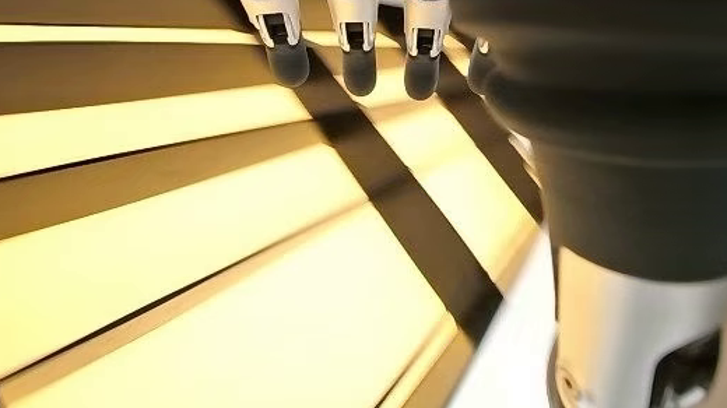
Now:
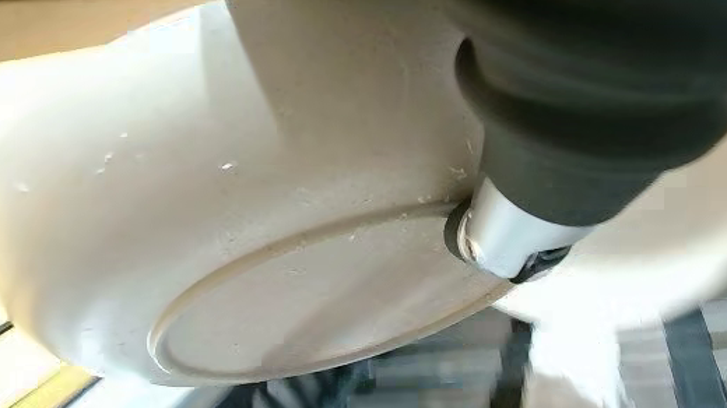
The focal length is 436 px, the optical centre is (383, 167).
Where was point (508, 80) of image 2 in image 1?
on the gripper
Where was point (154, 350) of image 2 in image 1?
out of view
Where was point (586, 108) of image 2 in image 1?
on the gripper
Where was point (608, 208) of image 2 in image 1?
on the gripper
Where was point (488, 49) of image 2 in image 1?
on the gripper
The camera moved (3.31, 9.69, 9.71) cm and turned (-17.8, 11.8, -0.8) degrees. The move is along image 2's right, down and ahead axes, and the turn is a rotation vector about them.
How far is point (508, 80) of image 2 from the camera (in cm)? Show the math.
In image 1: it moves with the camera, so can't triangulate
Estimated depth ≈ 6.3 cm
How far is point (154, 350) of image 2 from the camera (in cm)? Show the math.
In image 1: out of view, so can't triangulate
Estimated depth ≈ 12.6 cm
